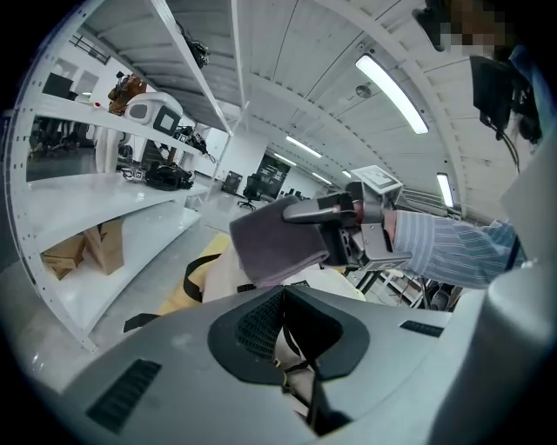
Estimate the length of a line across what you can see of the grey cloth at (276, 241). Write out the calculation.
Actual size ≈ 12.5 cm
Edges: (239, 260), (311, 224)
Size in the image = √((311 - 239)² + (260 - 224)²) = 80 px
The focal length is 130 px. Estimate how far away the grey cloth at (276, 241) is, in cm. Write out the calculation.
Depth = focal length × actual size / size in the image = 130 × 12.5 / 80 = 20.3 cm
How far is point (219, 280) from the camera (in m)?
0.194
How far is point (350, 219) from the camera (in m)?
0.180
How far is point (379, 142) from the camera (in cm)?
223.1
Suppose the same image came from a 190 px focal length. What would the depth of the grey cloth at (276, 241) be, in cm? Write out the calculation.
Depth = focal length × actual size / size in the image = 190 × 12.5 / 80 = 29.7 cm
